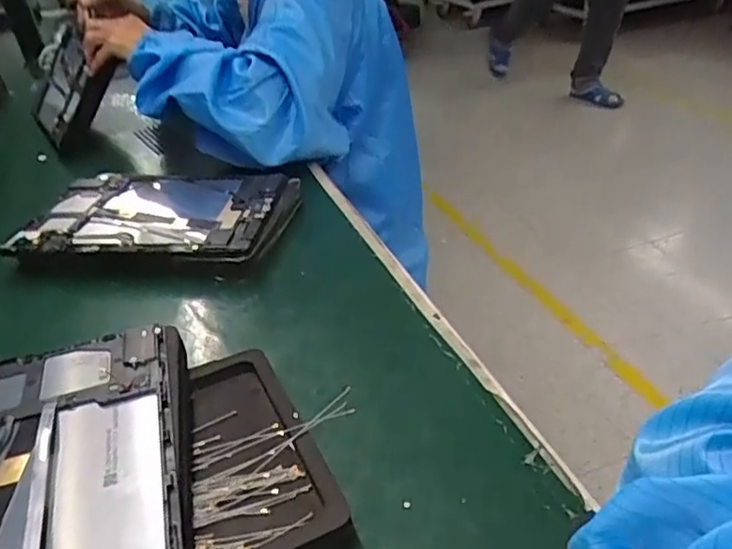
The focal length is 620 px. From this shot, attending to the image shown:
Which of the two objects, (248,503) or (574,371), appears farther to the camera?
(574,371)

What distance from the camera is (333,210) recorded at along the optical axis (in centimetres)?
64.9

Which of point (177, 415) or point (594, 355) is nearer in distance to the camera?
point (177, 415)

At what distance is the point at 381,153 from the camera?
0.96 metres

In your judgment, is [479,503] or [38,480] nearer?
[38,480]

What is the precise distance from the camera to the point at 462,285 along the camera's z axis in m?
1.64

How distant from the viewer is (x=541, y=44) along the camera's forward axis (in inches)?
100.41

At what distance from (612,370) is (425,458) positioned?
1.23 m

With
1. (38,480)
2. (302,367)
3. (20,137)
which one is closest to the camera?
(38,480)

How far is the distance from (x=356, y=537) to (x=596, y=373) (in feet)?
4.14

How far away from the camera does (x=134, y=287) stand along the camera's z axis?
0.53 metres

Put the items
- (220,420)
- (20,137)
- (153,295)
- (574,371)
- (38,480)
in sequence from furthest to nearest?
(574,371) > (20,137) > (153,295) > (220,420) > (38,480)

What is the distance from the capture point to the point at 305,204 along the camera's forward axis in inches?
25.39

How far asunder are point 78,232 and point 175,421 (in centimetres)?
30.9

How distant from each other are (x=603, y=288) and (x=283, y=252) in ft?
3.64

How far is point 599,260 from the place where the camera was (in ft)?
4.95

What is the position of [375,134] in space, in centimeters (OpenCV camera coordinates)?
(1.4, -21.2, 93.8)

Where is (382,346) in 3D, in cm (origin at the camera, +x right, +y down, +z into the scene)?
(1.2, 5.3, 45.5)

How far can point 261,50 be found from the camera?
0.67 m

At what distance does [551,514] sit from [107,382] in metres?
0.27

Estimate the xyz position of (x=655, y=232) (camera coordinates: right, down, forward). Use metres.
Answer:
(1.181, -0.171, 2.544)

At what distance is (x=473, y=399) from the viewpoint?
1.311 ft

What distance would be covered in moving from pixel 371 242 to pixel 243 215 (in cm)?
12.4
